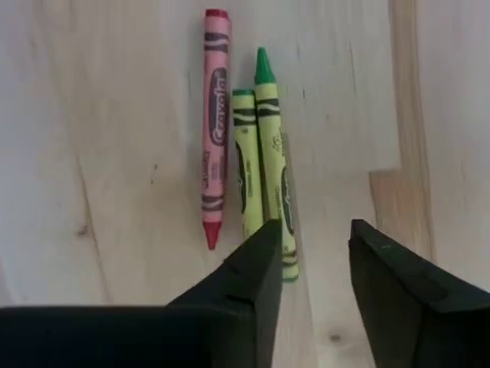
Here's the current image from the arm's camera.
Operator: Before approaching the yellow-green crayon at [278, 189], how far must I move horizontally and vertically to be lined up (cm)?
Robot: left by 1.6 cm, then up by 0.6 cm
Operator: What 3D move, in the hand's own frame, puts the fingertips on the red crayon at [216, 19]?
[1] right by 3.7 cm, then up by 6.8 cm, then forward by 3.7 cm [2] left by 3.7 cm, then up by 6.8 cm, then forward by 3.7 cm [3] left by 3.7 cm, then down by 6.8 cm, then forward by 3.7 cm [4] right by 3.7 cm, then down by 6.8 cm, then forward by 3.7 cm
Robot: 2
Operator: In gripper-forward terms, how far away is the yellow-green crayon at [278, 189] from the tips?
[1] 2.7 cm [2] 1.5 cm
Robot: 1
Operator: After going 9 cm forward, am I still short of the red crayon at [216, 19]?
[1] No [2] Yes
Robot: 1
